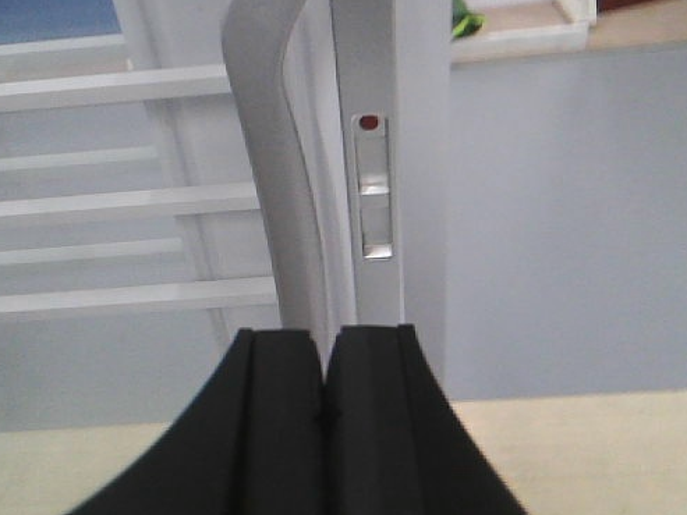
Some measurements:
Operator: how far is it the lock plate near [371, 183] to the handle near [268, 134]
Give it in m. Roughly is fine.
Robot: 0.06 m
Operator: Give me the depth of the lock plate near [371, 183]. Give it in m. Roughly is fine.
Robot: 0.32 m
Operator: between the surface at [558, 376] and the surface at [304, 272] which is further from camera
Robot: the surface at [558, 376]
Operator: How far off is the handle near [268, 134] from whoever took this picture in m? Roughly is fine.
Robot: 0.30 m
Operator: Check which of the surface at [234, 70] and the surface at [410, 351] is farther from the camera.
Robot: the surface at [234, 70]
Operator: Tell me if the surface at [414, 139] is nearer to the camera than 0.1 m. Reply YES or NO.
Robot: NO
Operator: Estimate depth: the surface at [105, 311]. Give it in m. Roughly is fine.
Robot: 0.42 m
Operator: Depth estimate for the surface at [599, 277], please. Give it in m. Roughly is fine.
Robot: 1.52 m
